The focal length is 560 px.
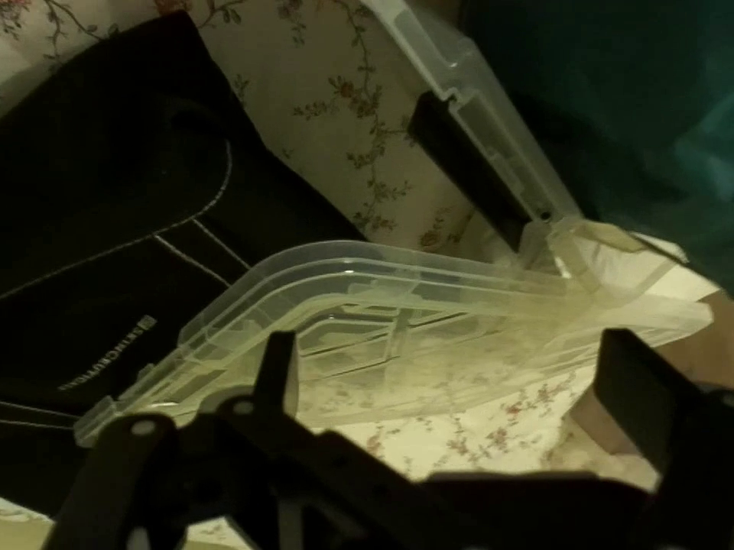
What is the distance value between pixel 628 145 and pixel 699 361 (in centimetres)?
82.1

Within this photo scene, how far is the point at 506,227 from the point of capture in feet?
1.097

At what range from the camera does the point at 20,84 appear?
37.8 cm

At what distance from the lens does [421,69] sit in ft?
0.791

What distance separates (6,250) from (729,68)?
13.51 inches

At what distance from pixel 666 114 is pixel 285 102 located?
31.6 centimetres

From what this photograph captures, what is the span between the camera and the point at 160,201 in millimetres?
295

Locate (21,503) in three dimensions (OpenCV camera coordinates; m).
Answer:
(-0.309, 0.205, 0.490)

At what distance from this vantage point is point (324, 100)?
1.583 feet

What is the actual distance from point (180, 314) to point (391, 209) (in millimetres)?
250

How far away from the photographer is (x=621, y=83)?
242 millimetres

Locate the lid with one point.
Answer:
(381, 359)

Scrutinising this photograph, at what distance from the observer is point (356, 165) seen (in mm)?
529

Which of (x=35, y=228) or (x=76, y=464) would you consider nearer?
(x=35, y=228)

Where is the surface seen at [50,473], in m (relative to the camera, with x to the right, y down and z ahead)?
(-0.280, 0.177, 0.486)

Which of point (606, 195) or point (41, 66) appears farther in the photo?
point (41, 66)

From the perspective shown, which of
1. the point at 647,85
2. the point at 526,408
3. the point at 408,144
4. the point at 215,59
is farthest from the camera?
the point at 526,408

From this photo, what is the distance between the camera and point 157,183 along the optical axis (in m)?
0.291
